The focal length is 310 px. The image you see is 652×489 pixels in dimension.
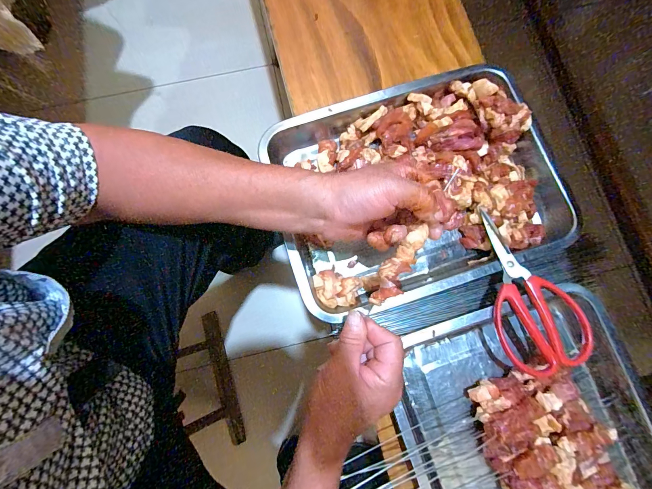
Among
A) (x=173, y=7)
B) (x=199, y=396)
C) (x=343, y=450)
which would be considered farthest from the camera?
(x=173, y=7)

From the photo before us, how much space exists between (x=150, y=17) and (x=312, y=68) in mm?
881

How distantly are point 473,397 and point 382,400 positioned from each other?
150 mm

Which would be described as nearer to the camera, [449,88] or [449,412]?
[449,412]

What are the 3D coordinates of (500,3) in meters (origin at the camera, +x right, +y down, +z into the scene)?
(0.552, -0.766, 0.972)

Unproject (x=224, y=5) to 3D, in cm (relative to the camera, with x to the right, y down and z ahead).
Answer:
(-32.6, -77.3, 98.8)

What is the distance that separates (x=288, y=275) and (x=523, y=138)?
58.3 centimetres

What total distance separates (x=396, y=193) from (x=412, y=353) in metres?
0.224

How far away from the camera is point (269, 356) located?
2.536 feet

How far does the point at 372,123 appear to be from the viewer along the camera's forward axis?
1.334ft

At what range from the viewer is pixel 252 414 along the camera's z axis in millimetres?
734

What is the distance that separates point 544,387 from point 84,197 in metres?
0.499

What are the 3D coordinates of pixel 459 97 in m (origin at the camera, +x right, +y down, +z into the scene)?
(0.178, -0.196, 0.409)

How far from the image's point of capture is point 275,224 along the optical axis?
279mm

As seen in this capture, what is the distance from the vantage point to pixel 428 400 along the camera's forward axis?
1.191 feet

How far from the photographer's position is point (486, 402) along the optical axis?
0.337 metres

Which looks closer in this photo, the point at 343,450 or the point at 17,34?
the point at 343,450

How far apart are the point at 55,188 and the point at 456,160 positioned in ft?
1.347

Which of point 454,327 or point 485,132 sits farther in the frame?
point 485,132

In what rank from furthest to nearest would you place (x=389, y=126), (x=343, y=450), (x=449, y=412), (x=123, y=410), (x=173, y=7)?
(x=173, y=7)
(x=389, y=126)
(x=449, y=412)
(x=123, y=410)
(x=343, y=450)

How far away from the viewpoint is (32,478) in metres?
0.200

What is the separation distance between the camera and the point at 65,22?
3.055 feet

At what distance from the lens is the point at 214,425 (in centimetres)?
70.5
